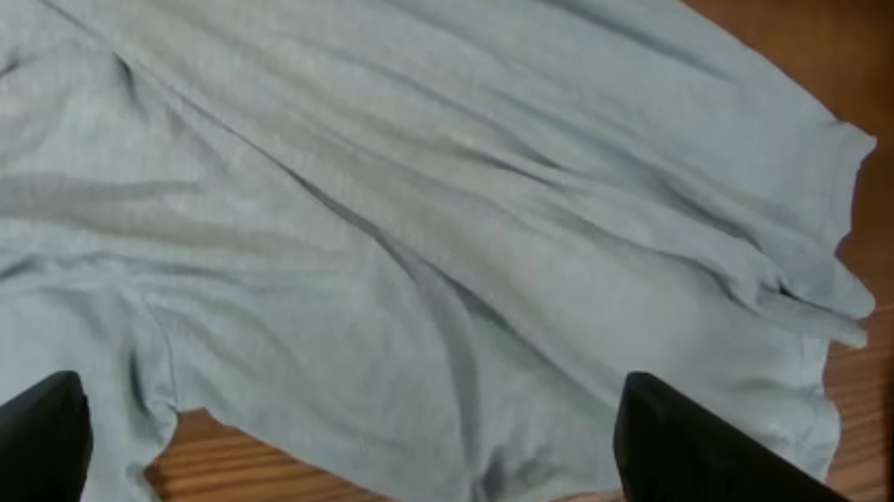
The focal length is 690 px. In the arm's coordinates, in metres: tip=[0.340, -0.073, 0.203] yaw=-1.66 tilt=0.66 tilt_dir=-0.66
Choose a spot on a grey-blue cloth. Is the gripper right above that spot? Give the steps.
Grey-blue cloth: pixel (219, 126)
Where the gripper would land: (158, 281)
Error right in the image: about 0.023 m
Error up in the image: about 0.068 m
Image right, in the arm's axes = (cos(yaw), sin(yaw)) = (cos(-1.66), sin(-1.66)) = (-0.089, -0.996)
Image up, in the arm's axes = (-sin(yaw), cos(yaw)) = (0.996, -0.089)
Move = error right * image right + error up * image up = 0.023 * (-0.089, -0.996) + 0.068 * (0.996, -0.089) = (0.066, -0.029) m
New position = tip + move = (0.340, -0.073) + (0.066, -0.029) = (0.406, -0.102) m
Length of the move = sqrt(0.066^2 + (-0.029)^2) = 0.072 m
Lined up (within 0.02 m)? 0.072 >= 0.02, so no
